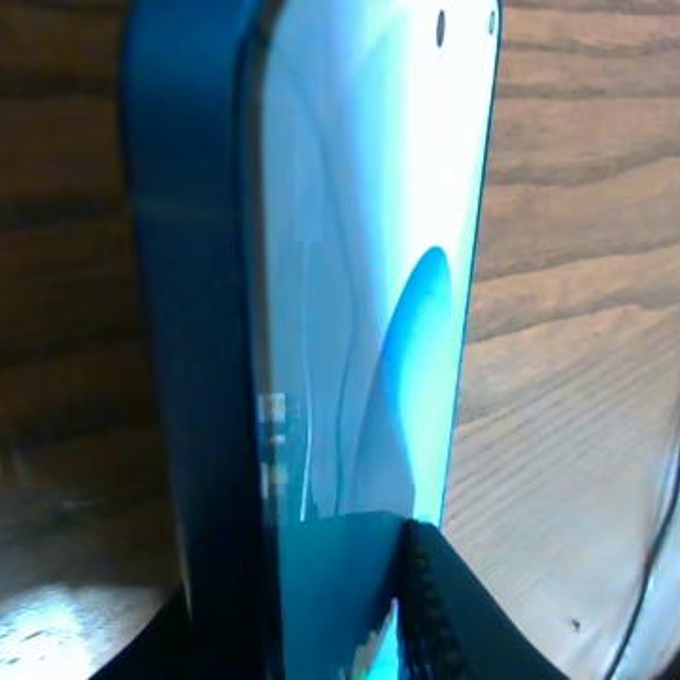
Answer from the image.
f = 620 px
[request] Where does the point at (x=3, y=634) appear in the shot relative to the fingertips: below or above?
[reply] below
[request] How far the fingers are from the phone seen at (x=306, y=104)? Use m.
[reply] approx 0.067 m
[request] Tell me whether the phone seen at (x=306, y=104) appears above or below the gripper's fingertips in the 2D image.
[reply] above
